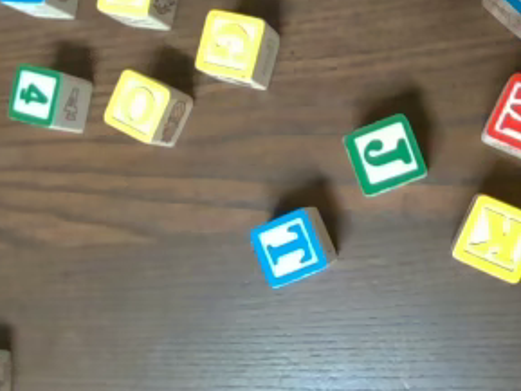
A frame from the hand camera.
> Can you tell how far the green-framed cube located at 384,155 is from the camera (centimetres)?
26.4
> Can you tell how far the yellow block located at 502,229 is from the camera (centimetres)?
25.1
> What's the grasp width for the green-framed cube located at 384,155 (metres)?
0.030
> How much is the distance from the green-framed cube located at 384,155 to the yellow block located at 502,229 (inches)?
2.3
